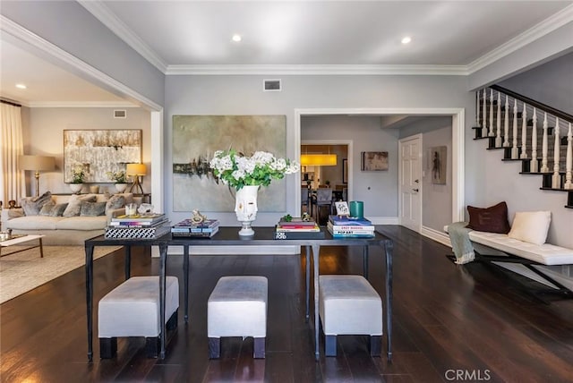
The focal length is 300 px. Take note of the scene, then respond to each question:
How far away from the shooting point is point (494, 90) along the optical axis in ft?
14.8

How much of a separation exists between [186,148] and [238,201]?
291cm

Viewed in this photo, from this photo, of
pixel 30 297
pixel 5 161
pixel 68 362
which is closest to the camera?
pixel 68 362

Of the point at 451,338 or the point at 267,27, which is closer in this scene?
the point at 451,338

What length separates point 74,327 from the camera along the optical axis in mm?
2510

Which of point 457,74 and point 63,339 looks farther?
point 457,74

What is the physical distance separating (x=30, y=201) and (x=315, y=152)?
8.73 m

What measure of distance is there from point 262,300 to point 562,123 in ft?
13.9

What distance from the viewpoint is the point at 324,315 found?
2.12m

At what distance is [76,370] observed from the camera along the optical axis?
1.95 meters

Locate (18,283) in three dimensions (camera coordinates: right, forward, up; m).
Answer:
(-3.11, 3.54, -1.07)

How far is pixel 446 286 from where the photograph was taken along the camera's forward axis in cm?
344

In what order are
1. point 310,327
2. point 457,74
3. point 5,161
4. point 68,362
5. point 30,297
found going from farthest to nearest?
1. point 5,161
2. point 457,74
3. point 30,297
4. point 310,327
5. point 68,362

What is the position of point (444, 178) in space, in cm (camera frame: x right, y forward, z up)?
(292, 564, 24)

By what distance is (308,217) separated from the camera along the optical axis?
94.5 inches

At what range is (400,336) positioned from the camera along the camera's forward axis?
93.0 inches

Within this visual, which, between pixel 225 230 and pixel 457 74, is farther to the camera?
pixel 457 74

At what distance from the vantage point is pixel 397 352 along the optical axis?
2.14 metres

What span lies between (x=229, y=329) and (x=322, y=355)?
26.2 inches

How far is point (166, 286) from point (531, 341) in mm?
2751

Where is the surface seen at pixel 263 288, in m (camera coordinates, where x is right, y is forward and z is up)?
(-0.17, 2.28, -0.73)

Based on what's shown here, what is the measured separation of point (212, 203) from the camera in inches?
190

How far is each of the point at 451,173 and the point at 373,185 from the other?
261 cm
